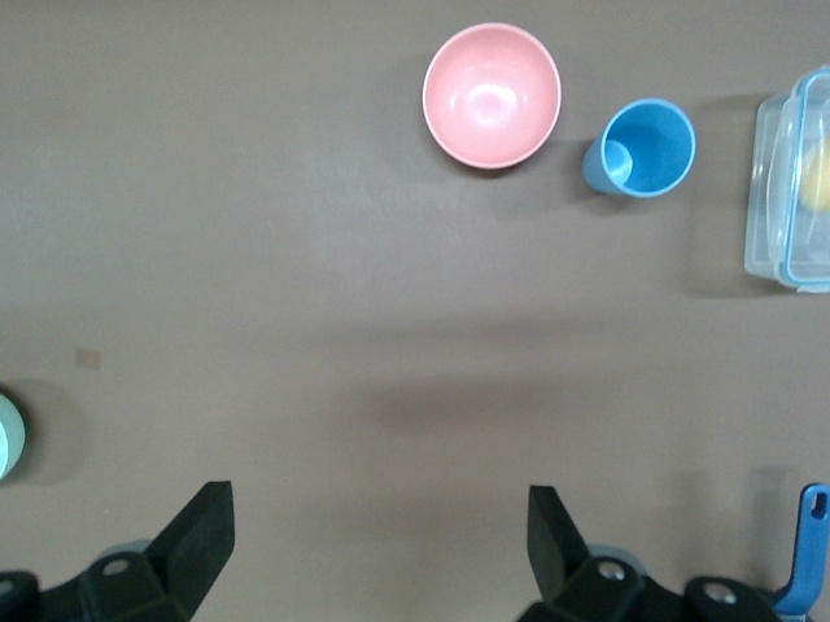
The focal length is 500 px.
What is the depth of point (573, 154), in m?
0.547
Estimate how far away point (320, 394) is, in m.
0.589
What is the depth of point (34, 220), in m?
0.569
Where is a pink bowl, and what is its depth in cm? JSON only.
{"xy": [490, 84], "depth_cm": 52.6}
